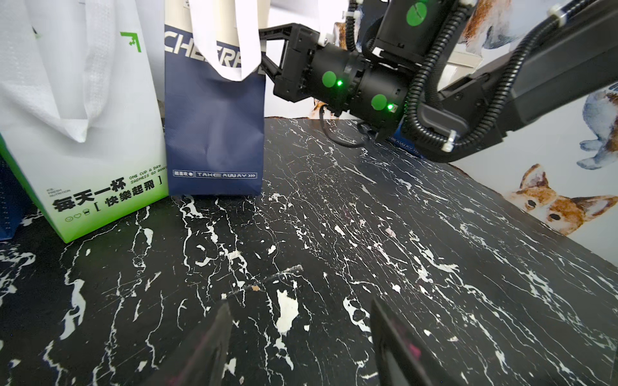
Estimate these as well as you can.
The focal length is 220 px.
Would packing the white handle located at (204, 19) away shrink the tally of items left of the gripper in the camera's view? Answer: yes
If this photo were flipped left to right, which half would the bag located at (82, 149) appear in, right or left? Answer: right
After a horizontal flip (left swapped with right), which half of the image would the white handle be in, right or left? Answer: right
